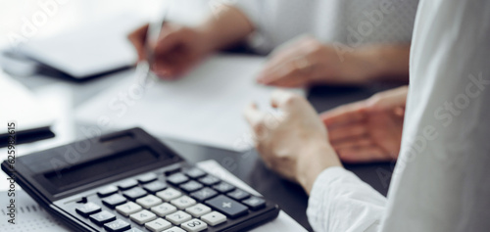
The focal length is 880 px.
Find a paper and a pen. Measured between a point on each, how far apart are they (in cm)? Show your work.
Paper: at (188, 105), depth ~ 111.2 cm
Pen: at (148, 49), depth ~ 122.4 cm
Gap across the image ~ 10.2 cm
Depth gap = 122.4 - 111.2 = 11.2 cm
Straight-line distance = sqrt(gap across the image**2 + depth gap**2) = sqrt(10.2**2 + 11.2**2) = 15.1 cm
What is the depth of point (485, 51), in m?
0.71
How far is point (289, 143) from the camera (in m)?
0.96
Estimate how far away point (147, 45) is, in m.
1.23
